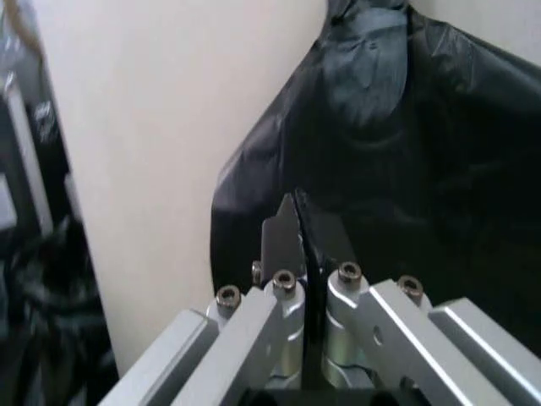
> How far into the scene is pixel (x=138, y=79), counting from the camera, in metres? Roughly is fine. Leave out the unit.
0.40
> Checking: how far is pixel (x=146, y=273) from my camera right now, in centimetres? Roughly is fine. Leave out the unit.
47
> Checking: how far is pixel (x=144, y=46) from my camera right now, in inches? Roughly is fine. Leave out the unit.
15
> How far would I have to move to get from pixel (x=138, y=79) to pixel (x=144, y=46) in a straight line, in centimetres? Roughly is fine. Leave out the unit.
4
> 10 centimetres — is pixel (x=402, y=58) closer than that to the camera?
no
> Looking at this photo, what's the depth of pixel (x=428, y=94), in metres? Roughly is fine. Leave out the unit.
0.18
